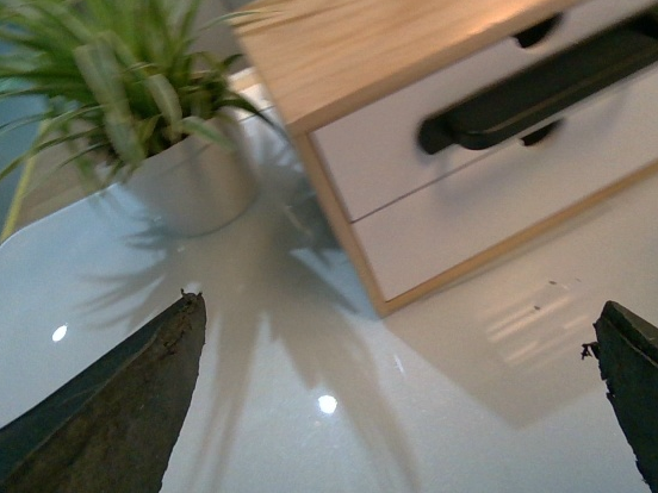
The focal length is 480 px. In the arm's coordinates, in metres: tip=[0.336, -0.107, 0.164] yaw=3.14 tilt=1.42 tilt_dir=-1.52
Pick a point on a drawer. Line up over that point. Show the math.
Drawer: pixel (644, 118)
Where the gripper would land: below the picture
Error right in the picture ≈ 0.191 m
Error up in the picture ≈ 0.292 m
Picture right, in the arm's axes = (cos(yaw), sin(yaw)) = (cos(3.14), sin(3.14)) = (-1.000, 0.002)
Picture up, in the arm's axes = (-sin(yaw), cos(yaw)) = (-0.002, -1.000)
Move = error right · picture right + error up · picture up = 0.191 · (-1.000, 0.002) + 0.292 · (-0.002, -1.000) = (-0.192, -0.292) m
Goal = tip + move = (0.336, -0.107) + (-0.192, -0.292) = (0.144, -0.399) m
Distance to move = √((-0.192)² + (-0.292)²) = 0.349 m
Lined up to begin with (within 0.02 m)? 0.349 ≥ 0.02, so no
